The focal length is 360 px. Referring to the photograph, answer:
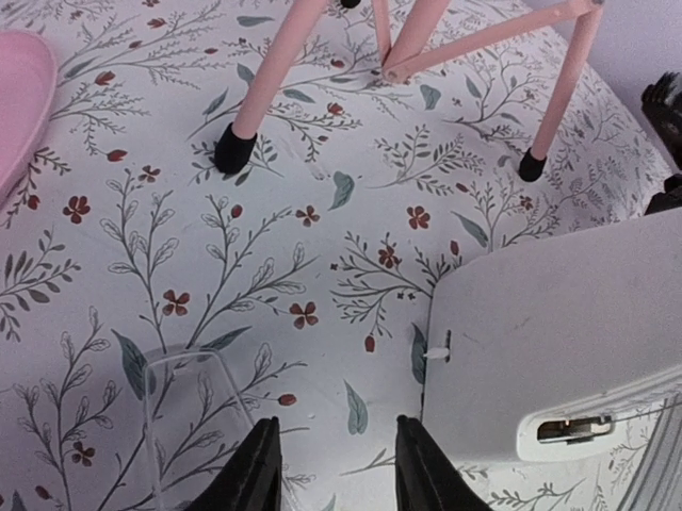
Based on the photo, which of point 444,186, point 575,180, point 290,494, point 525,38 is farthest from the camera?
point 525,38

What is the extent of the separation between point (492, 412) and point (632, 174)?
1.371 ft

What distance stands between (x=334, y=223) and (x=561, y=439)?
0.155m

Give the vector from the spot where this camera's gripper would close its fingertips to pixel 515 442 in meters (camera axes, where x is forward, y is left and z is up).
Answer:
(0.015, -0.064, -0.018)

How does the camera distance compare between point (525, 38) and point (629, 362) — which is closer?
point (629, 362)

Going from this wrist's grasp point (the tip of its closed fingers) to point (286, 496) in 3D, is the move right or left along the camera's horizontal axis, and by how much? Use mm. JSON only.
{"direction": "left", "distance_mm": 24}

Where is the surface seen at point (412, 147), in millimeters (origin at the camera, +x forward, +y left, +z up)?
(241, -52, 71)

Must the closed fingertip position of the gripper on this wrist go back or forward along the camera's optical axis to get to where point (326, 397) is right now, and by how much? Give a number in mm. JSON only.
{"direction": "forward", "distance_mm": 68}

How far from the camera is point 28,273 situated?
0.140 metres

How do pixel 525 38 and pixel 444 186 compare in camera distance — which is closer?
pixel 444 186

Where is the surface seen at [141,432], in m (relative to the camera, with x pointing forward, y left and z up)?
(0.131, 0.087, -0.081)

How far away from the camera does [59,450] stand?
11.4cm

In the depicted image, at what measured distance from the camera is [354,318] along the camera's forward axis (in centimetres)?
18.1

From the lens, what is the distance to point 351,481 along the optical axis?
0.147 m

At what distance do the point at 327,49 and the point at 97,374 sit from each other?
0.896ft

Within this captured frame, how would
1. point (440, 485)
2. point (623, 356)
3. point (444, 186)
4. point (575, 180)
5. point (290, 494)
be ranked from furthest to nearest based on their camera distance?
1. point (575, 180)
2. point (444, 186)
3. point (290, 494)
4. point (623, 356)
5. point (440, 485)

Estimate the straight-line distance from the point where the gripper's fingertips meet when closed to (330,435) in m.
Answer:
0.070

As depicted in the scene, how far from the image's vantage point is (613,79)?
46.9 cm

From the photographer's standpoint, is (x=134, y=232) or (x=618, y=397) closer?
(x=618, y=397)

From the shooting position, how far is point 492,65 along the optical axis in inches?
13.04

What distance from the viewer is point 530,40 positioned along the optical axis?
0.408m

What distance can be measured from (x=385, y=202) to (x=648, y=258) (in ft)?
0.496

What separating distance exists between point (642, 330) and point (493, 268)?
3.09 inches

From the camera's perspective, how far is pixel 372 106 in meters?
0.247

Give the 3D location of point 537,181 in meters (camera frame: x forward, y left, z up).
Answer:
(0.270, -0.167, 0.058)

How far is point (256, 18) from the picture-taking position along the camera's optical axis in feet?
0.849

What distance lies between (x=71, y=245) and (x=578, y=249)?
0.227 metres
